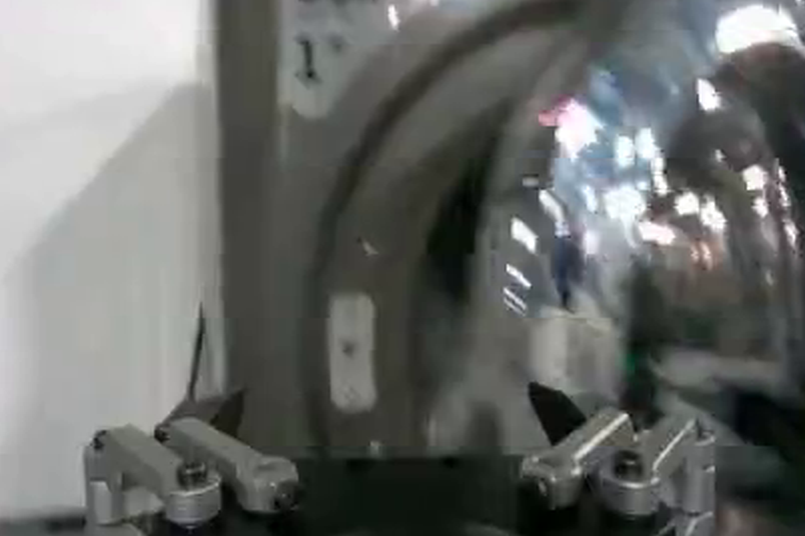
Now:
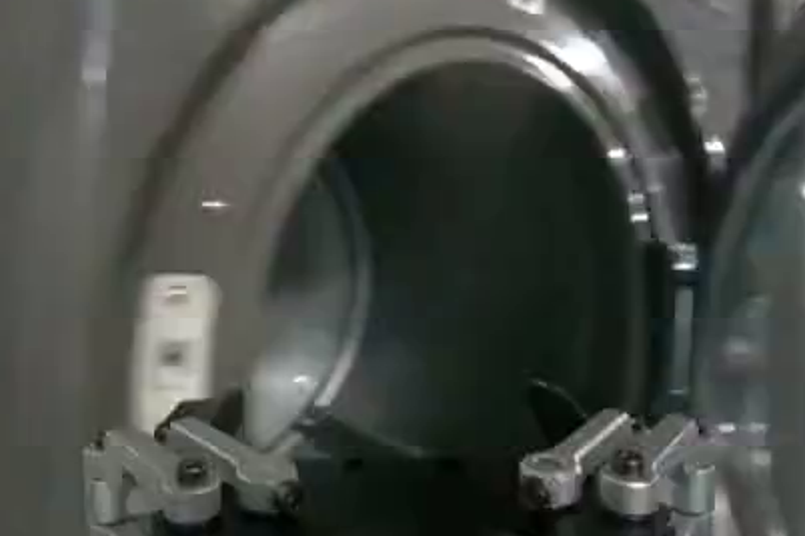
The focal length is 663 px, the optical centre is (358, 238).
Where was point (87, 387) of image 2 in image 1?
[299, 370]
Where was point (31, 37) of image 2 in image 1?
[248, 166]
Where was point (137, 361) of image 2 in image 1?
[329, 351]
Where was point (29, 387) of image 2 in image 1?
[267, 371]
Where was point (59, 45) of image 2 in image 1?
[262, 169]
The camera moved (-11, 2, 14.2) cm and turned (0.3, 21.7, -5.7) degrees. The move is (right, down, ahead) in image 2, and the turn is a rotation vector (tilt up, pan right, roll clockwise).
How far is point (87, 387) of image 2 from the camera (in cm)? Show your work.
Match in image 1: (299, 370)
Lens distortion: small
Without the rotation = (299, 370) rotated by (-0.3, -21.7, 5.7) degrees = (8, 369)
Disparity in x = 8 − 87 = -79 px
Pixels from centre = 8 − 358 = -350 px
Depth = (focal length × move right − pixels from centre × move ahead) ÷ disparity = (663 × (-11) − (-350) × 14.2) ÷ (-79) = (-7293 − (-4970)) ÷ (-79) = -2323 ÷ (-79) = 29.4 cm
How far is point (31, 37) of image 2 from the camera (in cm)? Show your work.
Match in image 1: (248, 166)
Lens distortion: small
Without the rotation = (248, 166) rotated by (-0.3, -21.7, 5.7) degrees = (-32, 133)
Disparity in y = 133 − 37 = 96 px
Pixels from centre = 133 − 238 = -105 px
Depth = (focal length × move down − pixels from centre × move ahead) ÷ disparity = (663 × 2 − (-105) × 14.2) ÷ 96 = (1326 − (-1491)) ÷ 96 = 2817 ÷ 96 = 29.3 cm
